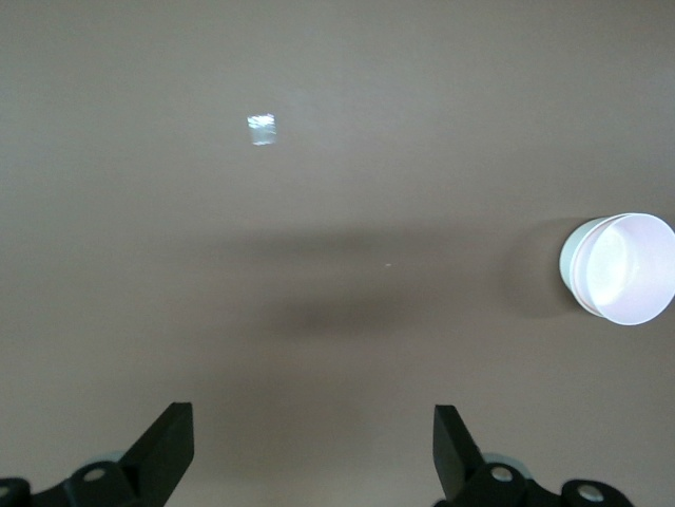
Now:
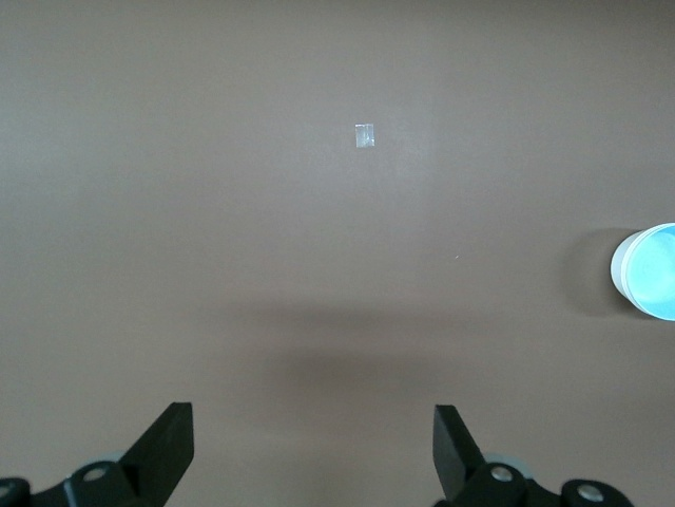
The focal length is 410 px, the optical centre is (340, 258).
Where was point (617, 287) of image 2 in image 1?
[566, 284]
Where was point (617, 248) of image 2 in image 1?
[568, 239]
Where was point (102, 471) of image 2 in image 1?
on the gripper
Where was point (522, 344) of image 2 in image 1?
[465, 353]
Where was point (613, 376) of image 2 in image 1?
[563, 376]
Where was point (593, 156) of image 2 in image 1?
[538, 134]
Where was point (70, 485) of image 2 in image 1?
on the gripper
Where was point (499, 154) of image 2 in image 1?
[428, 138]
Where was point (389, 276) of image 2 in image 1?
[310, 290]
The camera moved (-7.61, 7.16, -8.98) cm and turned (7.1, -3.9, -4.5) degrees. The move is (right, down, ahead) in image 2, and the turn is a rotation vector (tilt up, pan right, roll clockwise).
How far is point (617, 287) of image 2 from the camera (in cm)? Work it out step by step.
Match in image 1: (566, 284)
Lens distortion: small
With the camera's turn undone = (566, 284) rotated by (-7.1, 3.9, 4.5) degrees = (604, 358)
Disparity in y = 358 - 287 = 71 px
Pixels from centre = 358 - 258 = 100 px
Depth = (focal length · move down - pixels from centre · move ahead) / disparity = (410 · 7.16 - 100 · (-8.98)) / 71 = (2935.6 - (-898)) / 71 = 3833.6 / 71 = 54.0 cm
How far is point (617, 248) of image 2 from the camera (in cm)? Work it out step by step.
Match in image 1: (568, 239)
Lens distortion: small
With the camera's turn undone = (568, 239) rotated by (-7.1, 3.9, 4.5) degrees = (606, 310)
Disparity in y = 310 - 248 = 62 px
Pixels from centre = 310 - 258 = 52 px
Depth = (focal length · move down - pixels from centre · move ahead) / disparity = (410 · 7.16 - 52 · (-8.98)) / 62 = (2935.6 - (-466.96)) / 62 = 3402.56 / 62 = 54.9 cm
